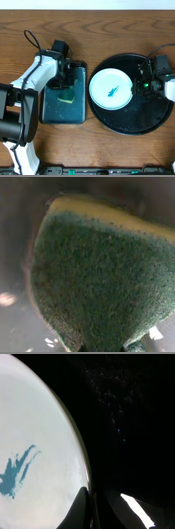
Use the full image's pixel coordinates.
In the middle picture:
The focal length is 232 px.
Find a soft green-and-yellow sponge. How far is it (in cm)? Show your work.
Pixel: (114, 283)
Edges: (46, 214), (152, 326)
Apparent size = √((152 − 46)² + (326 − 214)²) = 154 px
Actual size ≈ 5.7 cm
Depth = focal length × actual size ÷ apparent size = 232 × 5.7 ÷ 154 = 8.6 cm
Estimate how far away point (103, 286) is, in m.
0.082
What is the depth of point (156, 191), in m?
0.080
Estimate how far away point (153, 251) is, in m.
0.082
